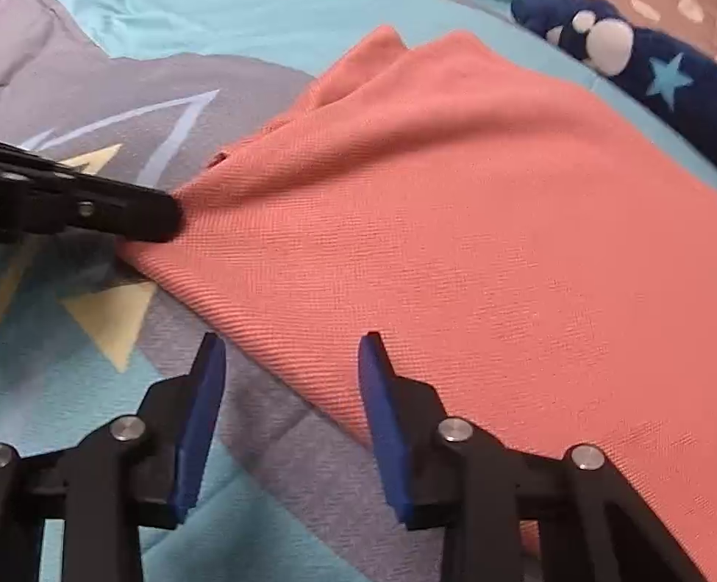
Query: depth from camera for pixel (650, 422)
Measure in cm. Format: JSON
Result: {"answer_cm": 15.3}
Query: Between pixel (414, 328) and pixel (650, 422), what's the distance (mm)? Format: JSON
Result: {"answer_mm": 112}
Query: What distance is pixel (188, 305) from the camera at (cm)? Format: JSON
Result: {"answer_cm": 14.6}
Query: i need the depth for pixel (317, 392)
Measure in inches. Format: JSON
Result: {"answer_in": 5.3}
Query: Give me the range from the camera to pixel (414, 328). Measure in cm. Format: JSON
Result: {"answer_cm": 15.4}
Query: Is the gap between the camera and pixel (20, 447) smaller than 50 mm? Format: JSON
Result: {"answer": false}
